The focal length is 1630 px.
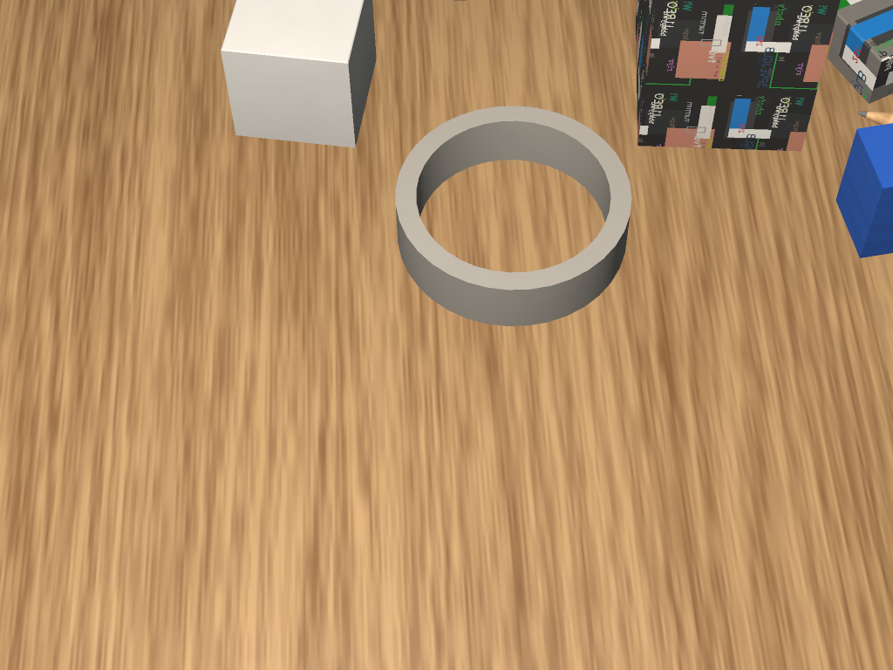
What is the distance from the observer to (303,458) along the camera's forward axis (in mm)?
597

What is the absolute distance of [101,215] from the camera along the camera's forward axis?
2.172 ft

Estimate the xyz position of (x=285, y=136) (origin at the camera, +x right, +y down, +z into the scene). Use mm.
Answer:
(-67, -83, 681)

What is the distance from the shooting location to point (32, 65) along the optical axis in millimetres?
709

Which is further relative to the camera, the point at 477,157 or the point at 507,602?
the point at 477,157

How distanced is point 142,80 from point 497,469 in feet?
0.804

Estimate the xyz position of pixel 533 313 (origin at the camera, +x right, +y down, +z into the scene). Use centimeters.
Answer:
(3.3, -0.8, 62.3)

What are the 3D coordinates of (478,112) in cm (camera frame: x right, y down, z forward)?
(1.3, -9.0, 65.9)

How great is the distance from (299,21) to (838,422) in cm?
26.3

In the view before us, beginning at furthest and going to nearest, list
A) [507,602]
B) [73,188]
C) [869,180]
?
[73,188] > [869,180] > [507,602]

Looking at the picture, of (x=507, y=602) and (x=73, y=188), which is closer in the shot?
(x=507, y=602)

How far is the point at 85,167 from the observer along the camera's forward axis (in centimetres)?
67.7

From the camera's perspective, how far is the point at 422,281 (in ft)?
2.078

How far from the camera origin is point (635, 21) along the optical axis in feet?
2.364

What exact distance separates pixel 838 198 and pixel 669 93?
8.1cm

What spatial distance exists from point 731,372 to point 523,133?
131mm

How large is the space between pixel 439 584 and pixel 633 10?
293mm

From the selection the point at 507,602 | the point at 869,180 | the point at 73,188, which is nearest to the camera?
the point at 507,602

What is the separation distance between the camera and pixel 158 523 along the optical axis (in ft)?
1.912

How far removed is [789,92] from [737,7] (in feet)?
0.174

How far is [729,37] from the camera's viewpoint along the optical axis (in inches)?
24.58

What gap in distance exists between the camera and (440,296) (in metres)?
0.630

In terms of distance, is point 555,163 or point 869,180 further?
point 555,163
